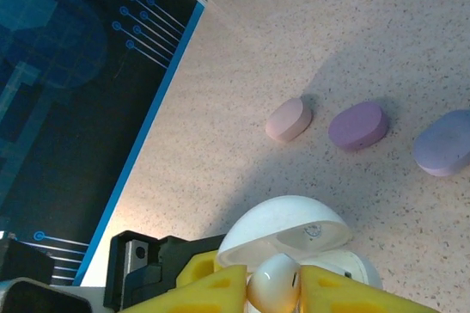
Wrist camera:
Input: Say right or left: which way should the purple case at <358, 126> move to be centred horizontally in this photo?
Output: Left.
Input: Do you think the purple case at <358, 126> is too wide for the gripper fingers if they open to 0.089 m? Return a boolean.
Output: False
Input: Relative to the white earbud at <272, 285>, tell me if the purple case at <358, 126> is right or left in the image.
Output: Right.
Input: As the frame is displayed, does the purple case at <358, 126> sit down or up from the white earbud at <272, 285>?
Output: Up.
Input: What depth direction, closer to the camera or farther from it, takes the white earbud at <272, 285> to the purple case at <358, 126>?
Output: Farther.
